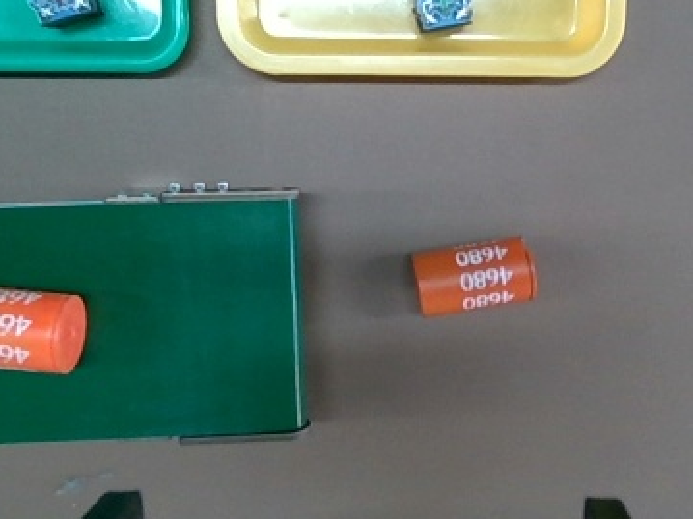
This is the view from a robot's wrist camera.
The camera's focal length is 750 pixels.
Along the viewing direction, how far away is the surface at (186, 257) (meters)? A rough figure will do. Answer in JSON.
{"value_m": 0.47}
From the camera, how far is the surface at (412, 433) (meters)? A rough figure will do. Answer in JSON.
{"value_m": 0.56}
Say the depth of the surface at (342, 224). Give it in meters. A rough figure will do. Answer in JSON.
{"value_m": 0.53}
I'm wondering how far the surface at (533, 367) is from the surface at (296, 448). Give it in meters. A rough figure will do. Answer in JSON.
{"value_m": 0.19}
